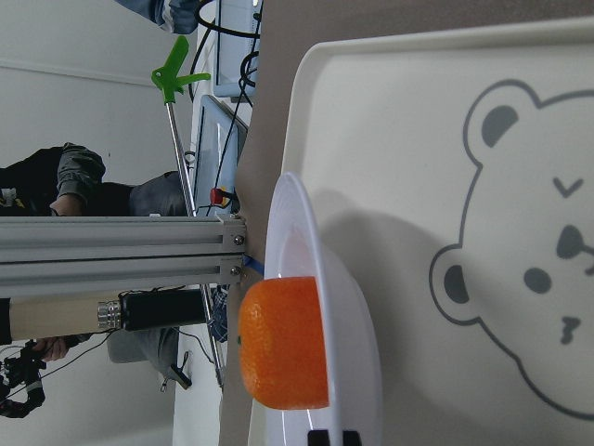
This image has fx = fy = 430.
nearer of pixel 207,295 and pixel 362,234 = Pixel 362,234
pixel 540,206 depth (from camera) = 6.1 inches
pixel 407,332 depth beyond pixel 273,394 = 1.2 inches
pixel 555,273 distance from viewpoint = 6.0 inches
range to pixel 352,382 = 6.0 inches
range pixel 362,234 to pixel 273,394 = 4.2 inches
